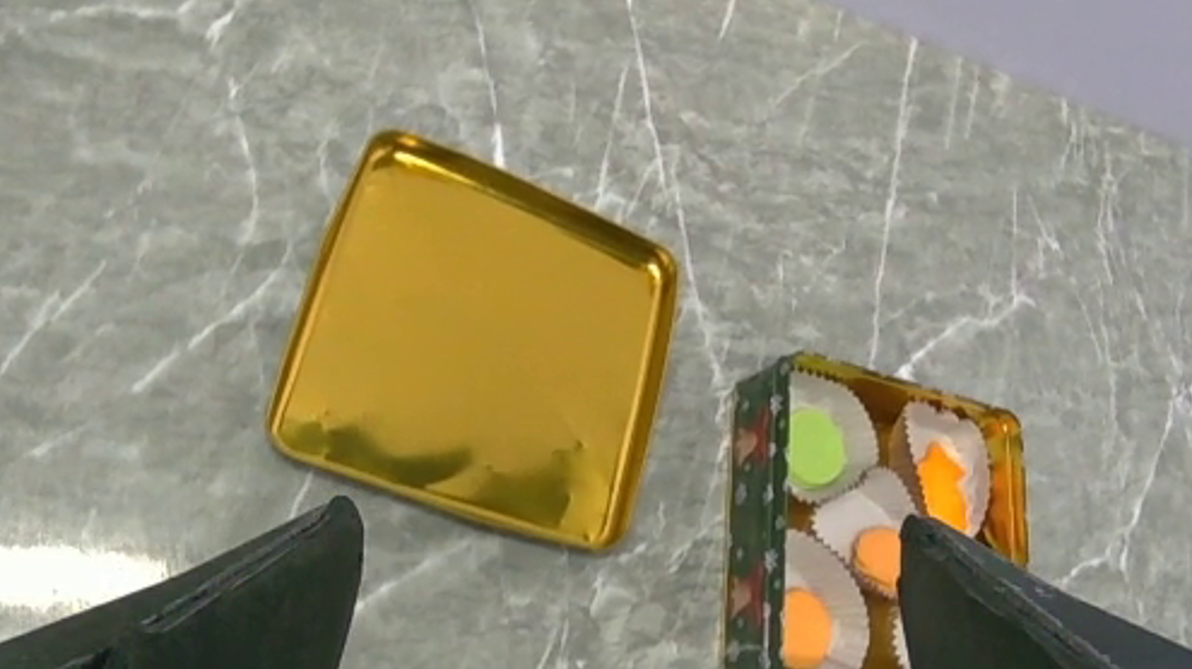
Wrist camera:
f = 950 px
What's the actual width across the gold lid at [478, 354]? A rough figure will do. 18 cm
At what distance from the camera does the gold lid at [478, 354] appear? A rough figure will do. 46 cm
